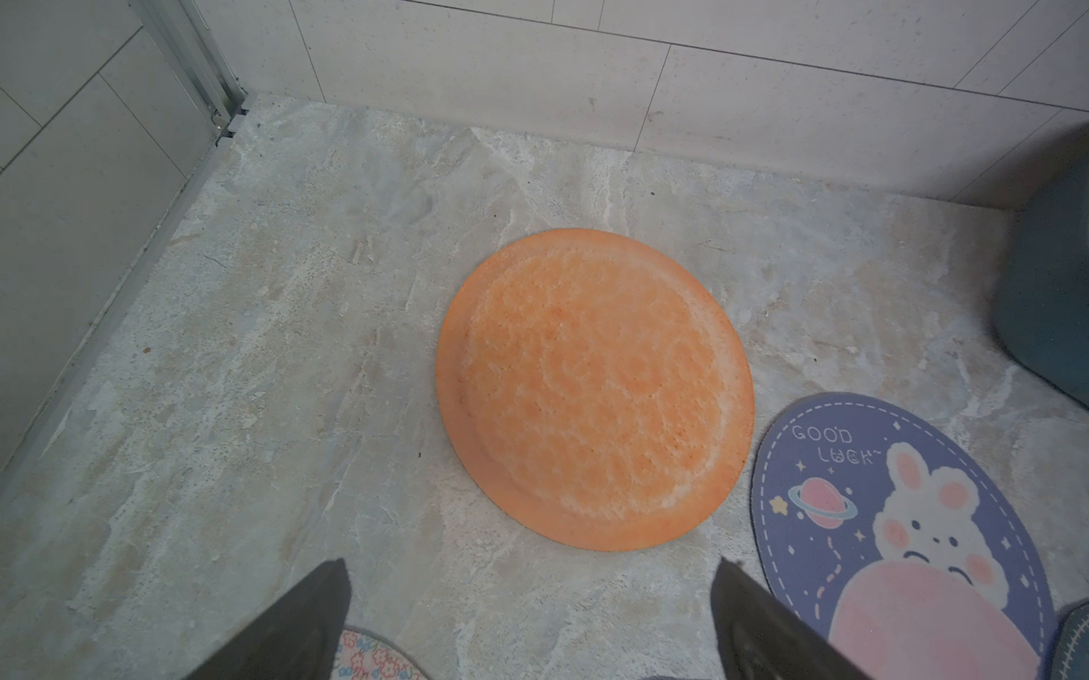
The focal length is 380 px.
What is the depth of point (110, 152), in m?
0.27
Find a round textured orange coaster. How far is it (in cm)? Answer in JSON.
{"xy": [595, 381], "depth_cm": 24.8}
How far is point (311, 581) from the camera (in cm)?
8.1
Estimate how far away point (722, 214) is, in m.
0.33
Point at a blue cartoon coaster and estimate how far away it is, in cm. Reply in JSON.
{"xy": [902, 560], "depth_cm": 22.2}
